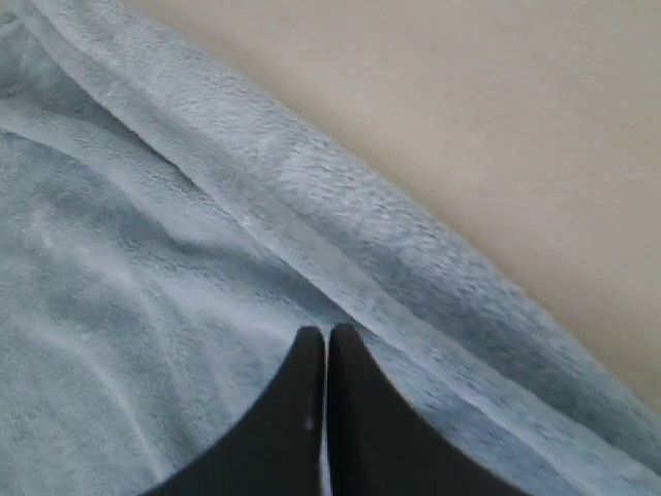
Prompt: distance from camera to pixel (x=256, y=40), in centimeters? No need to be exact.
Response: 28 cm

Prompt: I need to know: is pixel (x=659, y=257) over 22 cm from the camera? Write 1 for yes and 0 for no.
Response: 0

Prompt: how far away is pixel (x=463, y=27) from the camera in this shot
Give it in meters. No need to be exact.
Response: 0.23 m

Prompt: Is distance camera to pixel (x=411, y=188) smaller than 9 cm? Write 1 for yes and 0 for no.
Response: 0

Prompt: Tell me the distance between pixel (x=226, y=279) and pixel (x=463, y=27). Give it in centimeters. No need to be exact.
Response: 16 cm

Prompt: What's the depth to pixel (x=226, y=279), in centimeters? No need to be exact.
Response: 24 cm

